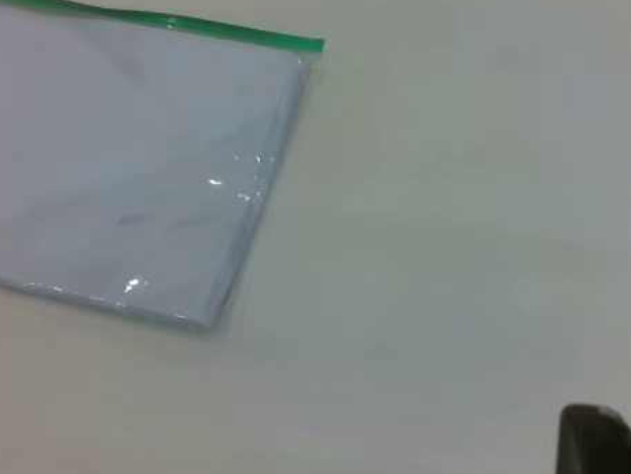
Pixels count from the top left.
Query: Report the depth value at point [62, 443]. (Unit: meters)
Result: ~0.464 m.
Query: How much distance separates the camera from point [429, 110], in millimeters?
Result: ~591 mm.
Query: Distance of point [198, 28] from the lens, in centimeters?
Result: ~62.4 cm.
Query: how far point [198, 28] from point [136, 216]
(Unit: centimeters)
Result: ~16.8 cm.
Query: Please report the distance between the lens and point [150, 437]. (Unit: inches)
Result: ~18.4 in.
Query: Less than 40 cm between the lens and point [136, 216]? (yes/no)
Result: No.
